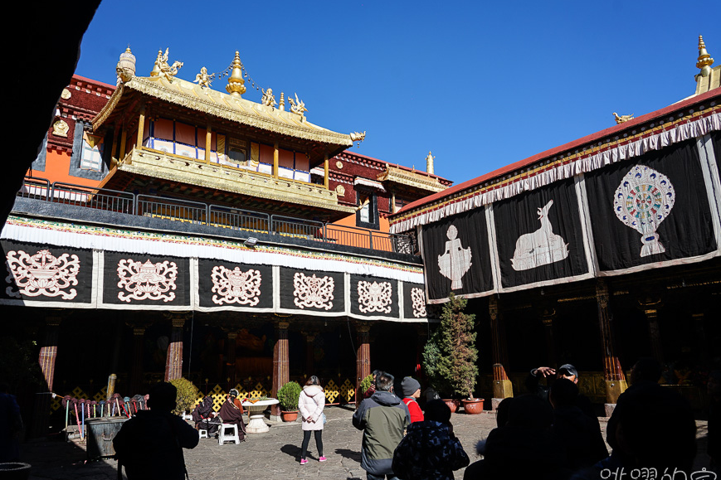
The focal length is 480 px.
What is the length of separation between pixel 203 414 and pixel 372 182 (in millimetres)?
17719

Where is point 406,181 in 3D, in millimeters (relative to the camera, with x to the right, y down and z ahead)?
(2677, -3462, 28238)

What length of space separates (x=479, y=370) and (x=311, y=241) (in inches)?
390

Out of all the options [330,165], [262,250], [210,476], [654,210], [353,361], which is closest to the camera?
[210,476]

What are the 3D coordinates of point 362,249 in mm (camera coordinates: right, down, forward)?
(62, 372, 18176)

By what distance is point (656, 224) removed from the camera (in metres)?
13.2

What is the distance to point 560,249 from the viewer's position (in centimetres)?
1536

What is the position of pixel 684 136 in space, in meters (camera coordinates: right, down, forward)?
(8.45, -2.71, 12.59)

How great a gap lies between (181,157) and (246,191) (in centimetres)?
267

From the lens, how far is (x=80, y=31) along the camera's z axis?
6.84 feet

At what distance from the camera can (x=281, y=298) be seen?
1564 cm

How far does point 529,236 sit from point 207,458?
11819 mm

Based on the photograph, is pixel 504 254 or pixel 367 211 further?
pixel 367 211

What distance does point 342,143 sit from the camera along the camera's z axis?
22.1 metres

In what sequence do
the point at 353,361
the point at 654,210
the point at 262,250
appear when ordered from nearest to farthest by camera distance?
the point at 654,210, the point at 262,250, the point at 353,361

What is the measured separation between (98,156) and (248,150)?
6.06 metres

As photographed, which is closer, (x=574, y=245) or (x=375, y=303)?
(x=574, y=245)

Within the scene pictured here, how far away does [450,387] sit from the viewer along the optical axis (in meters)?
16.9

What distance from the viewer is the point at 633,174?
45.3 feet

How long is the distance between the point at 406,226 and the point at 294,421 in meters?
9.37

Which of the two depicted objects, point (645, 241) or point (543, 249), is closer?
point (645, 241)

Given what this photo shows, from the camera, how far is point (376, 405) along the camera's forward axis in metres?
5.23

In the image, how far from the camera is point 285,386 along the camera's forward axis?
50.4 ft
